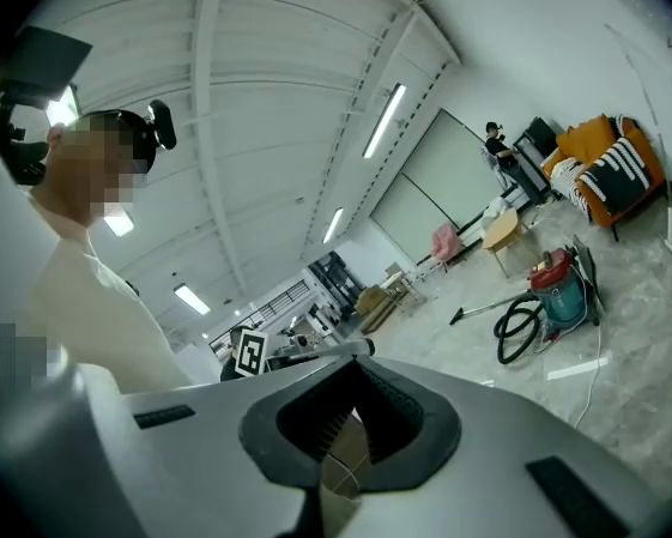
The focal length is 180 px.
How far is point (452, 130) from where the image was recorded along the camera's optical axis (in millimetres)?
2704

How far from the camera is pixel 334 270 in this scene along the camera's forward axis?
221.59 inches

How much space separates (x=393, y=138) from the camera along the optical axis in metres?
3.260

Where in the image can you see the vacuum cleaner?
(562,291)

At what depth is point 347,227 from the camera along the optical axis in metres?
5.653

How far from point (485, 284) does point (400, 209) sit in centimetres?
323.4

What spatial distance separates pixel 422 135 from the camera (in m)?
3.141

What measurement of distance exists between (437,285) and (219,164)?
4.100m

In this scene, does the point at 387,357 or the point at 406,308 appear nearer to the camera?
the point at 387,357

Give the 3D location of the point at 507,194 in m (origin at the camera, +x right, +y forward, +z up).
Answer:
(3.325, 2.534, 1.485)

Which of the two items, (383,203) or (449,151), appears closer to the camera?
(449,151)

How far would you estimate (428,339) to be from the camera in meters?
2.035

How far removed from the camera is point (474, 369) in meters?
1.041

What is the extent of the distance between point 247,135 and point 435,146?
12.016 feet

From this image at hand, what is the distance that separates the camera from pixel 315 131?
2.041m

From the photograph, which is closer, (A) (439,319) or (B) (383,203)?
(A) (439,319)

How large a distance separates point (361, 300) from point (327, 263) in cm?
163.7

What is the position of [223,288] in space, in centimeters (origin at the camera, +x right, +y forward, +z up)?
(-222.3, 330.2, -37.2)
